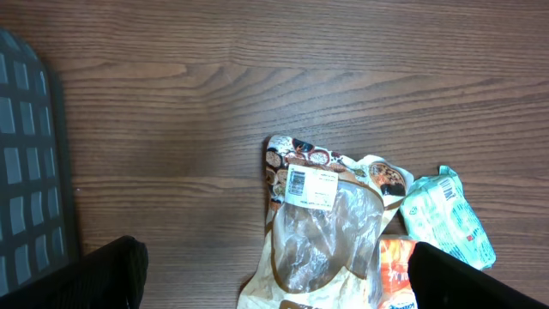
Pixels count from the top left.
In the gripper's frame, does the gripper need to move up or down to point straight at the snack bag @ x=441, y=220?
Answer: down
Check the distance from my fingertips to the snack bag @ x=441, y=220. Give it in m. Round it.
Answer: 0.29 meters
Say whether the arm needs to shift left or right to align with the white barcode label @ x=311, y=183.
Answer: right
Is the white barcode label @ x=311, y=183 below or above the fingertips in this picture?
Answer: above
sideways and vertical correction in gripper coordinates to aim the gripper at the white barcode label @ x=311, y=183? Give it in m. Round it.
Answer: right: 0.04 meters; down: 0.07 meters
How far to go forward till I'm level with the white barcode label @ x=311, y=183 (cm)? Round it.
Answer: 16 centimeters
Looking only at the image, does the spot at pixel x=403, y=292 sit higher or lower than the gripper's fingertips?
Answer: lower
